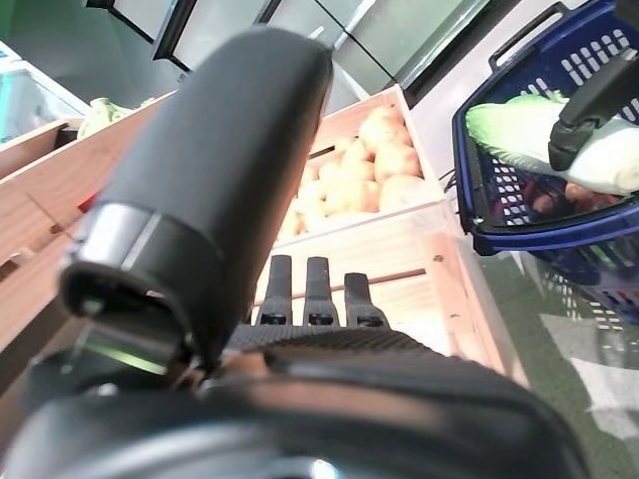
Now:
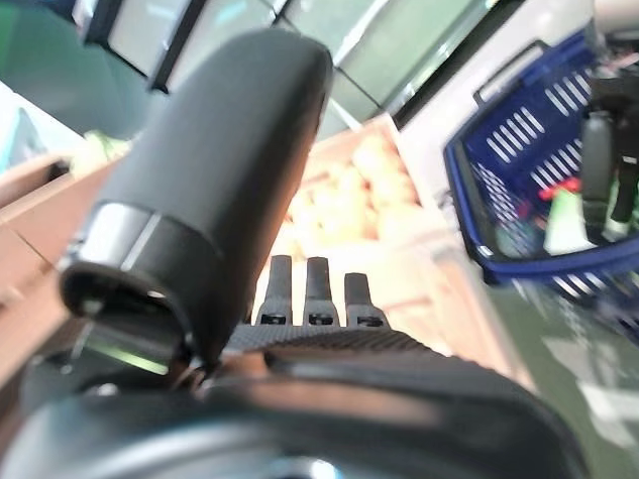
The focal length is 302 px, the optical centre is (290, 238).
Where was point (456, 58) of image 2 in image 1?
[476, 29]
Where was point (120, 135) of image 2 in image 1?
[127, 104]
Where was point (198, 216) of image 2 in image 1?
on the gripper
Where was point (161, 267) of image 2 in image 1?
on the gripper
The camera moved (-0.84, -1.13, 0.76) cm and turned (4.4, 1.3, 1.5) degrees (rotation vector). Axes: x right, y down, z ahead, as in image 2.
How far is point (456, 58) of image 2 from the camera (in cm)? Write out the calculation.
In image 1: (476, 29)
Lens distortion: small
Corrected for the turn = (476, 29) rotated by (-4.4, -1.3, -1.5) degrees = (453, 60)
Parallax in x = 453 - 456 = -3 px, too small to triangulate
Depth ≈ 165.1 cm
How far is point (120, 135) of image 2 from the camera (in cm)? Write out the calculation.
In image 1: (127, 104)
Lens distortion: small
Corrected for the turn = (127, 104) rotated by (-4.4, -1.3, -1.5) degrees = (120, 134)
Parallax in y = 134 - 135 = -1 px, too small to triangulate
Depth ≈ 209.3 cm
